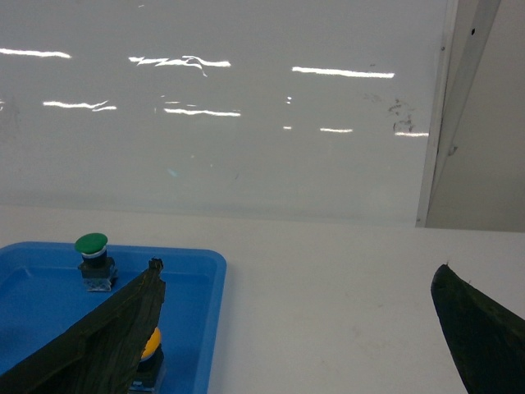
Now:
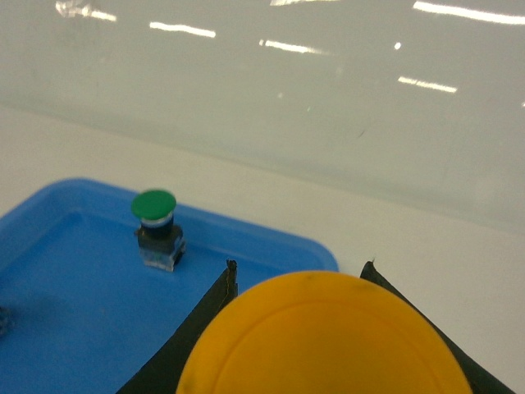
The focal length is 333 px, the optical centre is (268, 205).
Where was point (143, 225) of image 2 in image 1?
[84, 257]
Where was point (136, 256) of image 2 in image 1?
[80, 287]
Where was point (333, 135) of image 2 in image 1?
[218, 180]
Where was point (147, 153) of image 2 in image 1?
[74, 217]
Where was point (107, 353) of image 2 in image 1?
hidden
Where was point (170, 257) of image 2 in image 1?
[107, 279]
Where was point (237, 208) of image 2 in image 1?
[154, 243]
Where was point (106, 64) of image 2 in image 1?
[27, 153]
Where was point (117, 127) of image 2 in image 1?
[42, 202]
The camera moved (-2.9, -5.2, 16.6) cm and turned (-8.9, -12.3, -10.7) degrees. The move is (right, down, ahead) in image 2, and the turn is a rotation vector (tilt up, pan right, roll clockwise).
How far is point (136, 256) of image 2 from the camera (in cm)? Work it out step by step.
In image 1: (80, 287)
Lens distortion: small
Corrected for the turn = (80, 287) rotated by (8.9, 12.3, 10.7) degrees = (162, 203)
Shift in y = 203 - 256 = -53 px
Pixels from centre = 203 - 205 = -2 px
Depth = (focal length * move down - pixels from centre * move ahead) / shift = (333 * (-5.2) - (-2) * 16.6) / (-53) = (-1731.6 - (-33.2)) / (-53) = -1698.4 / (-53) = 32.0 cm
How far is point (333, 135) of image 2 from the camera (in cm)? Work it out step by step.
In image 1: (218, 180)
Lens distortion: small
Corrected for the turn = (218, 180) rotated by (8.9, 12.3, 10.7) degrees = (300, 125)
Shift in x = 300 - 333 = -33 px
Pixels from centre = 300 - 268 = 32 px
Depth = (focal length * move right - pixels from centre * move ahead) / shift = (333 * (-2.9) - 32 * 16.6) / (-33) = (-965.7 - 531.2) / (-33) = -1496.9 / (-33) = 45.4 cm
